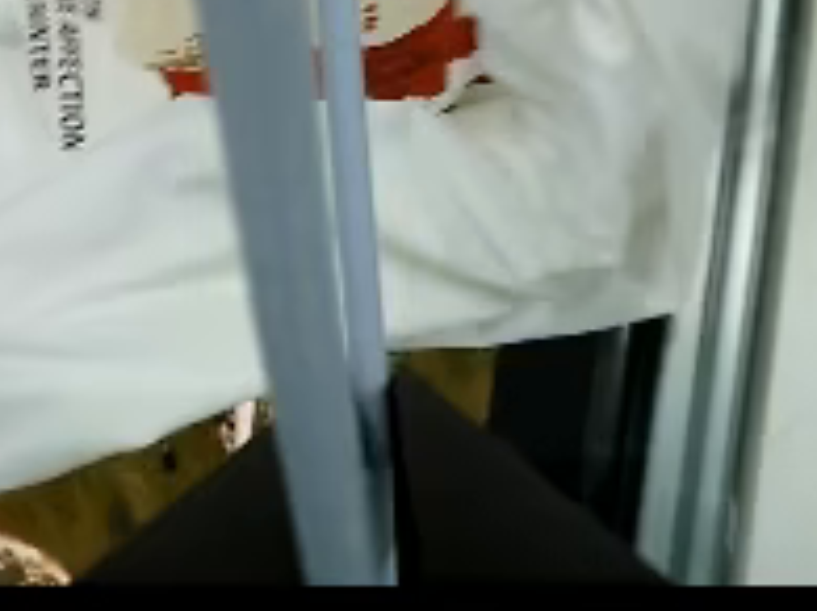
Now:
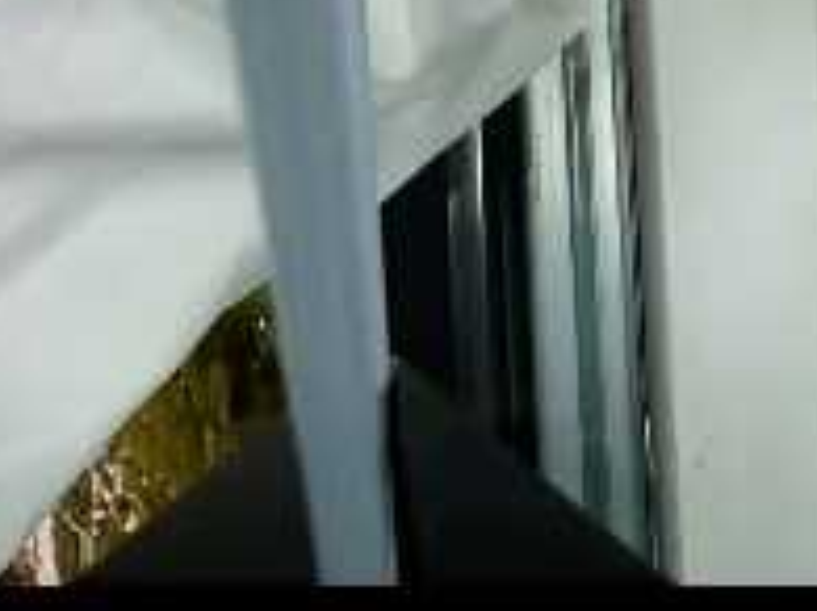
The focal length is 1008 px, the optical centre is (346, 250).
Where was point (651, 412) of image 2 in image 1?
[747, 393]
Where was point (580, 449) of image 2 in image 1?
[683, 409]
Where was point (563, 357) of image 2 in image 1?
[685, 334]
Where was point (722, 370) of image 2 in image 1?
[812, 371]
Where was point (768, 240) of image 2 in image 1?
out of view
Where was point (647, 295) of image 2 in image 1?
[762, 300]
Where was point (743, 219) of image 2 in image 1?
out of view
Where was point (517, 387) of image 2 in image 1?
[643, 347]
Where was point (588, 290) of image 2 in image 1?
[715, 286]
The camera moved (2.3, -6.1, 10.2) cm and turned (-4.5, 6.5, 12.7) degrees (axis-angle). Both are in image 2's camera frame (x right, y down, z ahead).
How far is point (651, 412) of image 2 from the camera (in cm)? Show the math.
In image 1: (747, 393)
Lens distortion: small
Corrected for the turn = (747, 393) rotated by (4.5, -6.5, -12.7) degrees = (631, 234)
Disparity in y = 234 − 412 = -178 px
Pixels from centre = 234 − 250 = -16 px
Depth = (focal length × move down − pixels from centre × move ahead) ÷ disparity = (1008 × (-6.1) − (-16) × 10.2) ÷ (-178) = (-6148.8 − (-163.2)) ÷ (-178) = -5985.6 ÷ (-178) = 33.6 cm
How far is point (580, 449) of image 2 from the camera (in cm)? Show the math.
In image 1: (683, 409)
Lens distortion: small
Corrected for the turn = (683, 409) rotated by (4.5, -6.5, -12.7) degrees = (576, 263)
Disparity in y = 263 − 449 = -186 px
Pixels from centre = 263 − 250 = 13 px
Depth = (focal length × move down − pixels from centre × move ahead) ÷ disparity = (1008 × (-6.1) − 13 × 10.2) ÷ (-186) = (-6148.8 − 132.6) ÷ (-186) = -6281.4 ÷ (-186) = 33.8 cm
